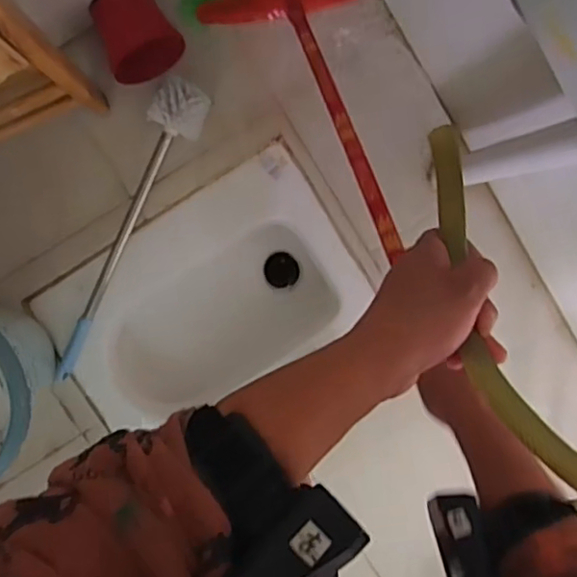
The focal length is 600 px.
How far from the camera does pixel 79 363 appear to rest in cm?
104.6

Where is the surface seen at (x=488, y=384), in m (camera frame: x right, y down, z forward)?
(0.114, 0.055, 0.346)

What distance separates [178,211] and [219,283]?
0.16 m

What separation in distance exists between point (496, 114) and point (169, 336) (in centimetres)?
67.0

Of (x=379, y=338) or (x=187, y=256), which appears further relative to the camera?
(x=187, y=256)

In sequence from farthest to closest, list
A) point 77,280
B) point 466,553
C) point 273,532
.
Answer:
point 77,280, point 466,553, point 273,532

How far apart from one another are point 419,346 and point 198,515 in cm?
13.5

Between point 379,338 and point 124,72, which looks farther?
point 124,72

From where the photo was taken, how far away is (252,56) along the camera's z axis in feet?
3.12

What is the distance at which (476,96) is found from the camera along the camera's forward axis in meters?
0.93

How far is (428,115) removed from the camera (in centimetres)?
103.6

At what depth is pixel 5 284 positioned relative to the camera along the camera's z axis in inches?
40.73

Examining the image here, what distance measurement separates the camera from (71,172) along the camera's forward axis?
1.12 meters

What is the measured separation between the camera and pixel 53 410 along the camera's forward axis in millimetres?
1034

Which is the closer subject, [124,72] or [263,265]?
[124,72]

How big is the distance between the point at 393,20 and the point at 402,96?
0.12 m

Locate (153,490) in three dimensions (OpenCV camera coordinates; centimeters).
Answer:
(-5.9, 8.9, 26.5)

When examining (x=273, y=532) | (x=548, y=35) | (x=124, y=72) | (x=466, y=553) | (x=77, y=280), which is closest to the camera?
(x=273, y=532)

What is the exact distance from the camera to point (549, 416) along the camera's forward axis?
3.574 feet

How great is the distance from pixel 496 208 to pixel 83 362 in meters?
0.76

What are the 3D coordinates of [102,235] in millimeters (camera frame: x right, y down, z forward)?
(-313, -90, 1017)

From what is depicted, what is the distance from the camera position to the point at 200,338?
3.741 ft

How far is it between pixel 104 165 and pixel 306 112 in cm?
35.8
